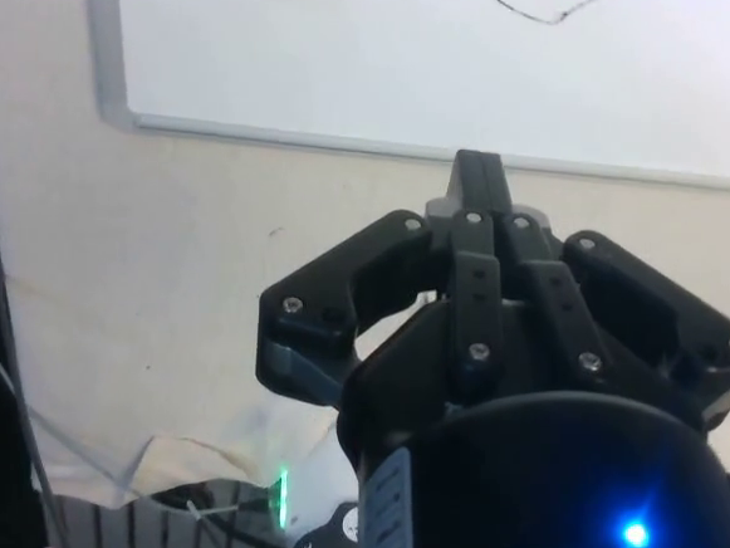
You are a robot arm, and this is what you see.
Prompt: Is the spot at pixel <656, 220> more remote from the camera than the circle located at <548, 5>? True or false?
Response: true

